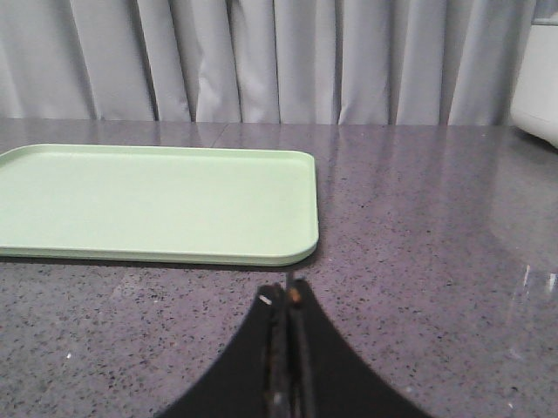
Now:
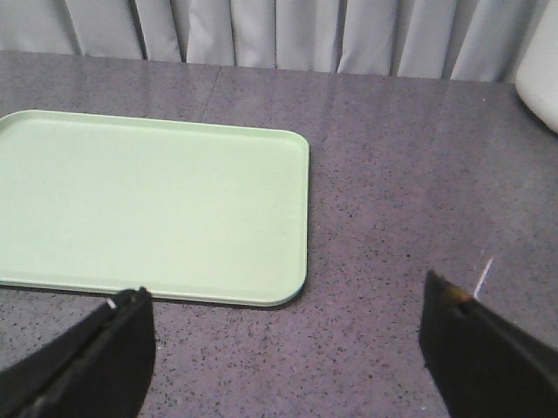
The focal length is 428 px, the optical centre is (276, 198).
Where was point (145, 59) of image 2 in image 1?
[156, 120]
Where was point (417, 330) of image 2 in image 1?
[448, 284]
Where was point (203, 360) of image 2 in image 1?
[205, 310]
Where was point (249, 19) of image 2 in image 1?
[254, 78]
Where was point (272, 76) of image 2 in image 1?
[276, 127]
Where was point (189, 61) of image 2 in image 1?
[198, 120]
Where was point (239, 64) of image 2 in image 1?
[245, 121]
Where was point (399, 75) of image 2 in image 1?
[398, 123]
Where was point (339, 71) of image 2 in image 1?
[340, 123]
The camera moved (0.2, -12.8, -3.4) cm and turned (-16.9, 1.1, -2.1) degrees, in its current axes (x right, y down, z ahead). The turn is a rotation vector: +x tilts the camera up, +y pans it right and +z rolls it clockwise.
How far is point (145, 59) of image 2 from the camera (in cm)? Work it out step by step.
Match in image 1: (156, 120)
Lens distortion: small
Corrected for the turn = (156, 120) rotated by (16.9, -1.1, 2.1) degrees = (139, -28)
Parallax in y = -28 - 59 = -87 px
Pixels from centre = -28 - 198 = -226 px
Depth = (focal length * move down - pixels from centre * move ahead) / parallax = (428 * (-12.8) - (-226) * (-3.4)) / (-87) = (-5478.4 - 768.4) / (-87) = -6246.8 / (-87) = 71.8 cm
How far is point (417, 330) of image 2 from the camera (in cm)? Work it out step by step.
Match in image 1: (448, 284)
Lens distortion: small
Corrected for the turn = (448, 284) rotated by (16.9, -1.1, 2.1) degrees = (435, 162)
Parallax in y = 162 - 330 = -168 px
Pixels from centre = 162 - 198 = -36 px
Depth = (focal length * move down - pixels from centre * move ahead) / parallax = (428 * (-12.8) - (-36) * (-3.4)) / (-168) = (-5478.4 - 122.4) / (-168) = -5600.8 / (-168) = 33.3 cm
